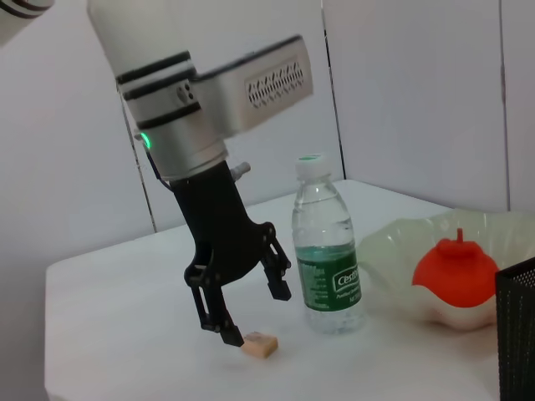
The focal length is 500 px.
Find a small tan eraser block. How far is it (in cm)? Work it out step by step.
Position in the image: (260, 344)
Opposite edges: (257, 358), (262, 333)
Size in pixels = sqrt((262 - 257)^2 + (358 - 333)^2) = 25 px
True size: about 2.6 cm
Distance = focal length * true size / size in pixels = 500 * 2.6 / 25 = 52.0 cm
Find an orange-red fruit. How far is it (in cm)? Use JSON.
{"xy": [456, 272], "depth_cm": 47.5}
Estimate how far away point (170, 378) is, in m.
0.484
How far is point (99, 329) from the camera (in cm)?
60.3
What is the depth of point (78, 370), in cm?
52.4
